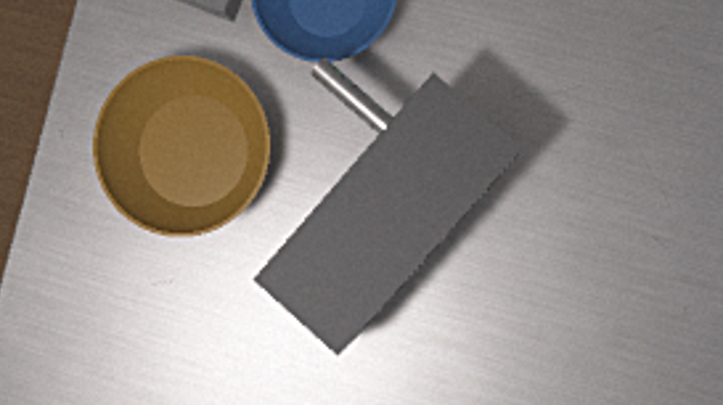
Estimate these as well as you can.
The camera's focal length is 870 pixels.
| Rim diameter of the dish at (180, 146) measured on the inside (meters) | 0.102 |
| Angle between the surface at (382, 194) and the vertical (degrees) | 90 |
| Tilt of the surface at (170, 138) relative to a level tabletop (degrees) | 0 |
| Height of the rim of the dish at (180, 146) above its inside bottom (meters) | 0.025 |
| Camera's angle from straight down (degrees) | 7 |
